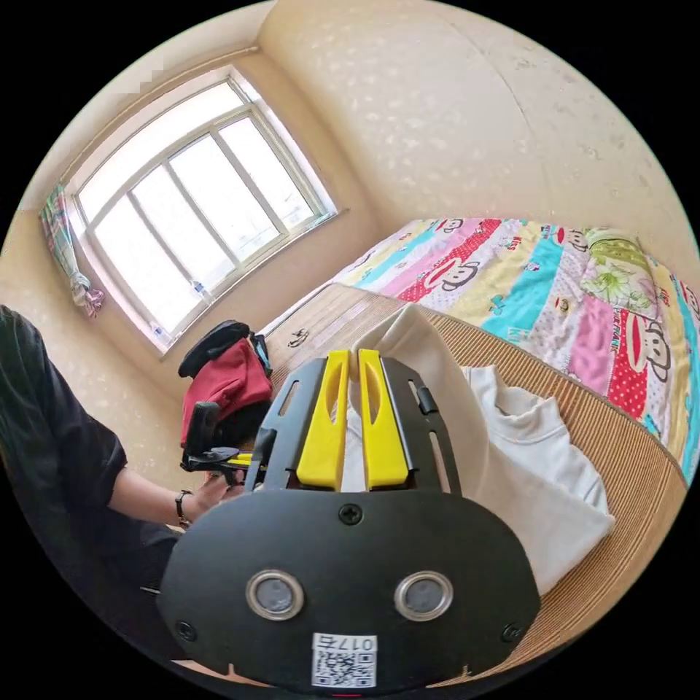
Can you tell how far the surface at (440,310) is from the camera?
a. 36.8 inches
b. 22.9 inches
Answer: b.
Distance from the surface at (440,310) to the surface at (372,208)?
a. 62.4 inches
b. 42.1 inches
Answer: a.
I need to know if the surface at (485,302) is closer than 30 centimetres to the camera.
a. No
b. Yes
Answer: a.
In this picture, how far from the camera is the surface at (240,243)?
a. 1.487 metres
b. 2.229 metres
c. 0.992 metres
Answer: a.
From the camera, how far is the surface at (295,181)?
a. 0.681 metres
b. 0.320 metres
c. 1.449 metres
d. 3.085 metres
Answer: c.
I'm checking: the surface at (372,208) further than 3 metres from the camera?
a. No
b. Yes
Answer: a.
